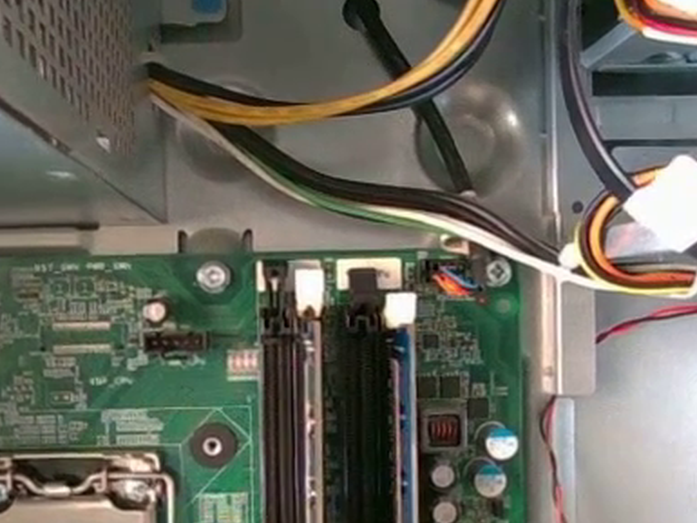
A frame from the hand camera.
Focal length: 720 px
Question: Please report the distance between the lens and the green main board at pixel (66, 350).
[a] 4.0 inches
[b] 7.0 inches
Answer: b

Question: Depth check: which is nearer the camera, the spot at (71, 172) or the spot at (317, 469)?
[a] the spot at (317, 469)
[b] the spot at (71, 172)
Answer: b

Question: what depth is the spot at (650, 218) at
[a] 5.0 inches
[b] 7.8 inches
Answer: a

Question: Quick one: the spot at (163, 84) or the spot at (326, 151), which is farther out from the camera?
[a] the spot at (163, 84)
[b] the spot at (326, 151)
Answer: b

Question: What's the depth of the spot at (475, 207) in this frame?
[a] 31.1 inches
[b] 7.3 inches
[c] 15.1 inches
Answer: b

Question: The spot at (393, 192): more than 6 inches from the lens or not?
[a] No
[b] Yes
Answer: b

